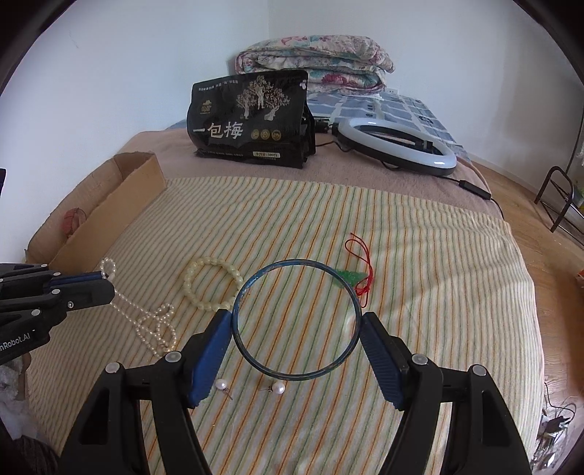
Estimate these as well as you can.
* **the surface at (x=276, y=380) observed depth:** 14 cm
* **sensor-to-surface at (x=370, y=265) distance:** 19 cm
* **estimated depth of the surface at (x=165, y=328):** 17 cm
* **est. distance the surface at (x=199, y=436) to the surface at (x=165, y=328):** 10 cm
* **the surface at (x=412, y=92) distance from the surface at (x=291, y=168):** 136 cm
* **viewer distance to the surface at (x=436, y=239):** 22 cm
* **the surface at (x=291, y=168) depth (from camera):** 33 cm
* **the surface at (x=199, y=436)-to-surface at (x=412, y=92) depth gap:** 89 cm
